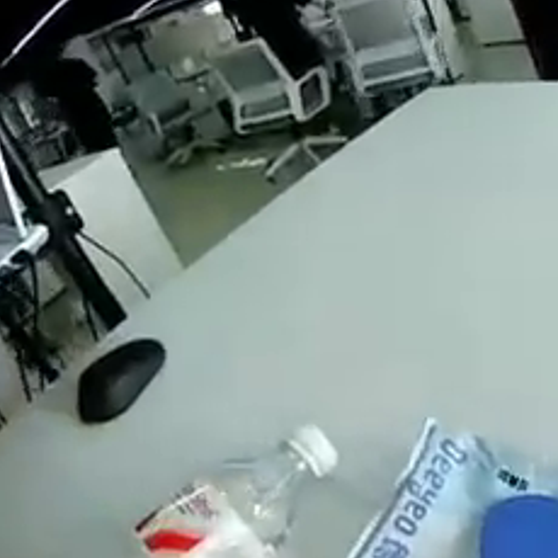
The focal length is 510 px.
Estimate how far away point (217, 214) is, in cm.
297.7
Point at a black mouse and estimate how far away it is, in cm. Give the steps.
Location: (110, 382)
Opposite edges: (79, 416), (154, 341)
Apparent span = √((154 − 79)² + (416 − 341)²) = 106 px
Physical span ≈ 9.9 cm
Depth = focal length × physical span ÷ apparent span = 510 × 9.9 ÷ 106 = 47.6 cm
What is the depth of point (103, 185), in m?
1.835
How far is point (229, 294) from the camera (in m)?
0.528
